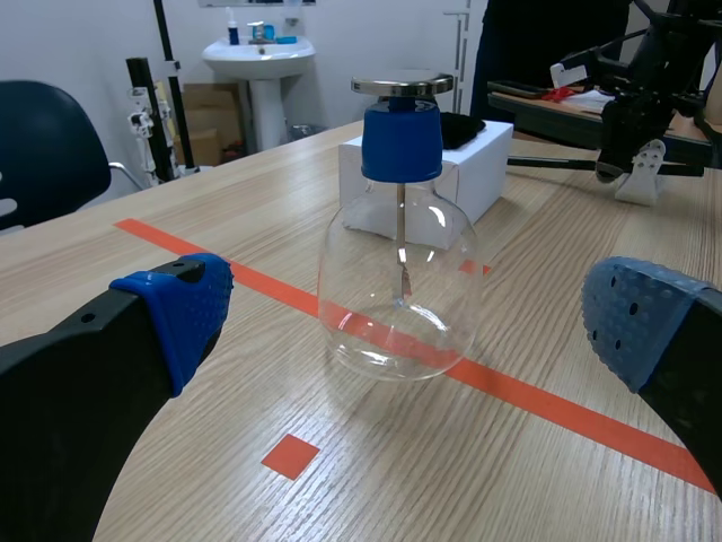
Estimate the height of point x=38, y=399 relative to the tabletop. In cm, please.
13.8 cm
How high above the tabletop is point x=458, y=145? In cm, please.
7.9 cm
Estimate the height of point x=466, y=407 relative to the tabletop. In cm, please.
0.0 cm
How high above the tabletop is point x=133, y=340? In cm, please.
13.3 cm
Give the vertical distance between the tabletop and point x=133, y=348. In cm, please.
13.2 cm
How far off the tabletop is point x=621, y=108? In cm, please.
9.6 cm
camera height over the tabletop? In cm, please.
18.3 cm
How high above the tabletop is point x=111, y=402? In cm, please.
12.8 cm
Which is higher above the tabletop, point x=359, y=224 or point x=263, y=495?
point x=359, y=224
